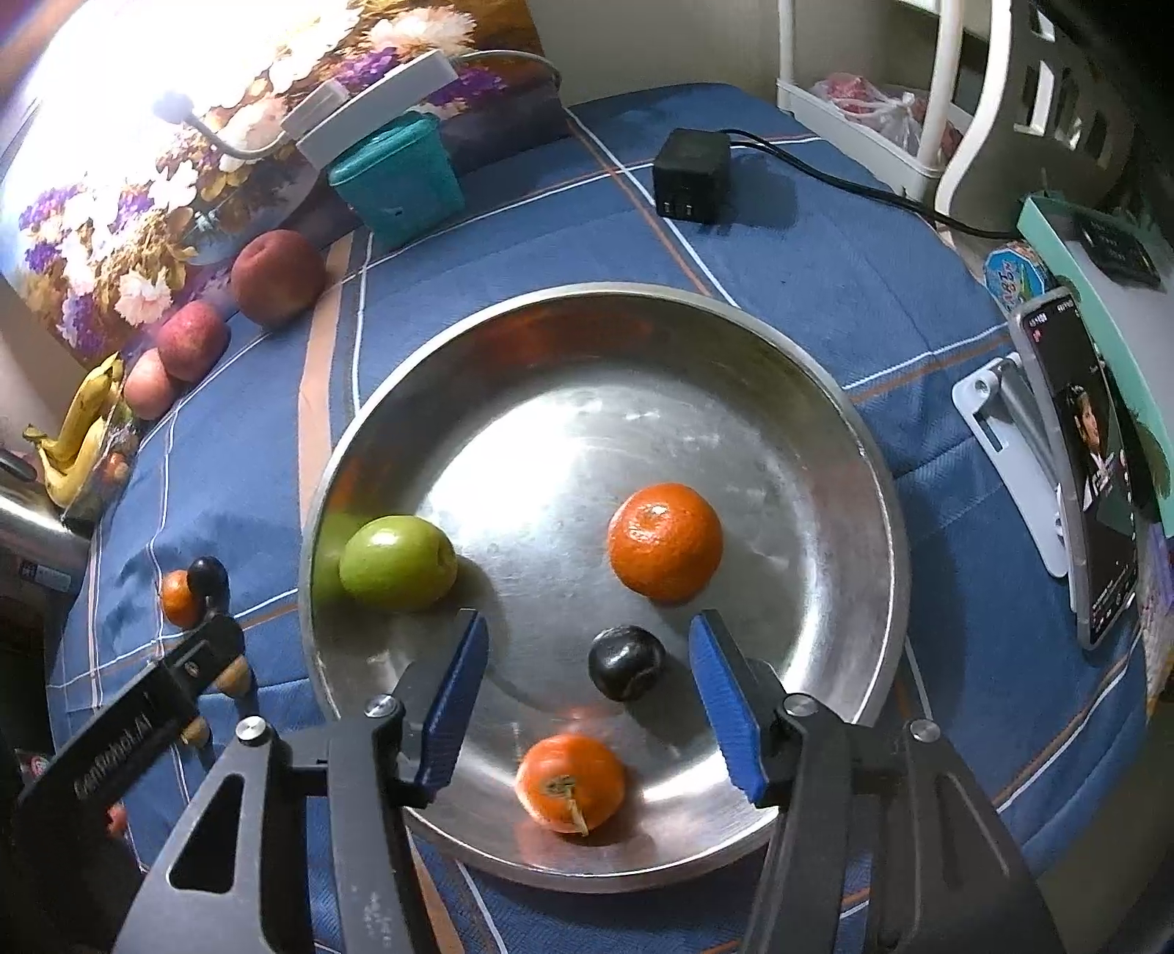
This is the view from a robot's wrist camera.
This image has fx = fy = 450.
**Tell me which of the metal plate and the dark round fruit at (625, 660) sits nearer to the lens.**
the dark round fruit

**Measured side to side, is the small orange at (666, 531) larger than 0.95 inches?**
yes

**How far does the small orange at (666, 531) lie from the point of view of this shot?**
about 5.5 inches

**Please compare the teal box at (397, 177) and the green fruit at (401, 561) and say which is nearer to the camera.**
the green fruit

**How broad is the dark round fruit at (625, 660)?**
about 1.0 inches

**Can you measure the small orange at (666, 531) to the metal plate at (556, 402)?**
about 3.7 inches

